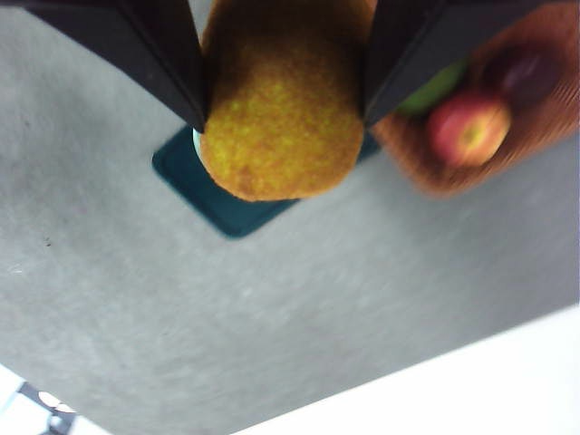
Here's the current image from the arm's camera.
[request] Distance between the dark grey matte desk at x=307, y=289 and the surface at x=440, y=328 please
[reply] 21.4 centimetres
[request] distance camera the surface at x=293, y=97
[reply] 10.1 centimetres
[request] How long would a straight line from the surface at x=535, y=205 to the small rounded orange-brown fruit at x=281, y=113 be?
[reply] 50.4 centimetres
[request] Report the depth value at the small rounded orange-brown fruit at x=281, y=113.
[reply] 10.2 centimetres
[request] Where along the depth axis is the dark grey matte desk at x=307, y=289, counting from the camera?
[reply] 62.4 centimetres
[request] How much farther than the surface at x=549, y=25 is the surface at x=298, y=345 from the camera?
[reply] 32.0 centimetres
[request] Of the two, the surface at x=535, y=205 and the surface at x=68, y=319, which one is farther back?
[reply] the surface at x=68, y=319
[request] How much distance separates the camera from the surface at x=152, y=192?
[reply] 56.0 centimetres
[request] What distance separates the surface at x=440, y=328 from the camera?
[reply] 63.5 centimetres
